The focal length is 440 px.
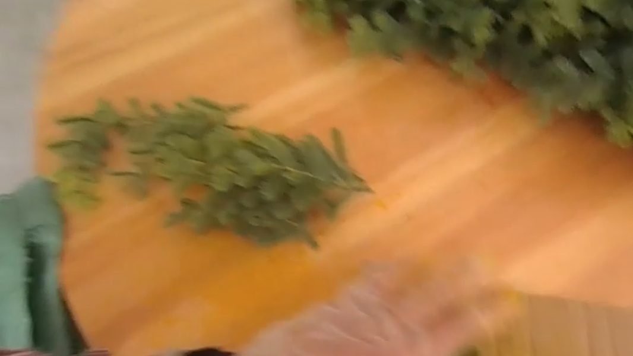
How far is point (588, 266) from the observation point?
0.332 meters

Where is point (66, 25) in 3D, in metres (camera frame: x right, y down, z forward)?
(-0.300, -0.183, 0.527)

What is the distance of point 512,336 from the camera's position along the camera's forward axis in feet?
0.768

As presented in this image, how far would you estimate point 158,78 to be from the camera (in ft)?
1.407

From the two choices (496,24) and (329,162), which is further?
(496,24)

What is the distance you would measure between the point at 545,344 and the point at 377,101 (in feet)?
0.820

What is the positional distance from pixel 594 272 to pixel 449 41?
23.9cm

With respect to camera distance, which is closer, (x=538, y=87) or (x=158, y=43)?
(x=538, y=87)

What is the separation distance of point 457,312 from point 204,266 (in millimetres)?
204

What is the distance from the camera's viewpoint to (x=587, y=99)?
371 mm

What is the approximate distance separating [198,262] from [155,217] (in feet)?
0.197

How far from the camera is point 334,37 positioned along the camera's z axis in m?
0.469

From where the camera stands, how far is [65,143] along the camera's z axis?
1.320ft

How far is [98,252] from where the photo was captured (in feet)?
1.200

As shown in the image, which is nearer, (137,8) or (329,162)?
(329,162)

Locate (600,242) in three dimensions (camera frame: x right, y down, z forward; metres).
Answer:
(0.222, 0.051, 0.344)

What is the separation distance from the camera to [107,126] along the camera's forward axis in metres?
0.419

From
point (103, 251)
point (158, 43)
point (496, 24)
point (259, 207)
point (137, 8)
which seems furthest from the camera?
point (137, 8)

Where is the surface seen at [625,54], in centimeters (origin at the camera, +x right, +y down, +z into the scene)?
(25.6, -10.3, 36.4)

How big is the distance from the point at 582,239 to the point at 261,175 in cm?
25.4

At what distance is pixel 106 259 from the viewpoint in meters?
0.363

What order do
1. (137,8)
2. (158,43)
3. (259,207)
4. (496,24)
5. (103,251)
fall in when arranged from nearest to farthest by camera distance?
(259,207) → (103,251) → (496,24) → (158,43) → (137,8)

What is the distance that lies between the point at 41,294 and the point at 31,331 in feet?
0.091
